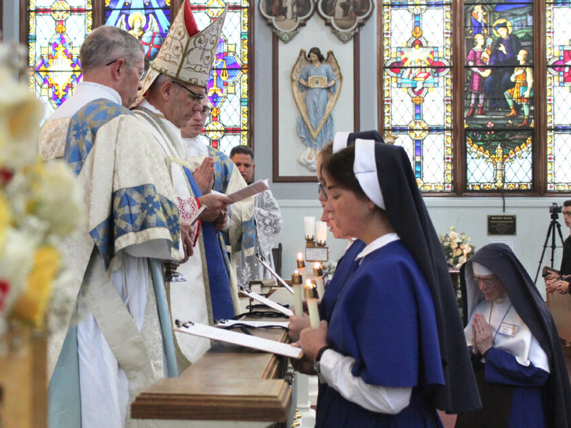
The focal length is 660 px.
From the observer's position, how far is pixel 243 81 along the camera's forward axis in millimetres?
10293

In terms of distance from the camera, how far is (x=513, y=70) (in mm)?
10282

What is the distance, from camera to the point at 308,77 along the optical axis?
9.95 meters

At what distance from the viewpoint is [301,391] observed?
15.7ft

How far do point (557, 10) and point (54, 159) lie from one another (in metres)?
9.65

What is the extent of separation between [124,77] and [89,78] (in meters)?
0.16

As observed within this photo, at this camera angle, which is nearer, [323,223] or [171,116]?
[171,116]

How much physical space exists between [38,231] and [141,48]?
2.40m

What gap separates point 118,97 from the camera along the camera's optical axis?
2.88 metres

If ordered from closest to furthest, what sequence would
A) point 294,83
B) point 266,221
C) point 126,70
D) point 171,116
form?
point 126,70, point 171,116, point 266,221, point 294,83

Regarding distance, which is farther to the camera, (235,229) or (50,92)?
(50,92)

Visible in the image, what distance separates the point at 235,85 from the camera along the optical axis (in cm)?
1029

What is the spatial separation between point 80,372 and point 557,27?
998cm

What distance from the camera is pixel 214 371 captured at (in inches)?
62.8

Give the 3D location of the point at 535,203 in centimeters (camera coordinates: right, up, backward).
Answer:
(376, 16, -990)

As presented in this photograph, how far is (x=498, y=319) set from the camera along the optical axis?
12.4ft

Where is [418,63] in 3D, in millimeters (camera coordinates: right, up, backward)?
(2086, 2365, -10366)

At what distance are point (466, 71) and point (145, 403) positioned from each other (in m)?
9.85

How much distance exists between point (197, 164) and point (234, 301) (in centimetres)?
146

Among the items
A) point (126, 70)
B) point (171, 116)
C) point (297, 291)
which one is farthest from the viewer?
point (171, 116)

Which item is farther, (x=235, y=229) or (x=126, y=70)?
(x=235, y=229)

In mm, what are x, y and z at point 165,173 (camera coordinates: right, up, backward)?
(-473, 160, -2591)

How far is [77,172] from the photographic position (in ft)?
8.28
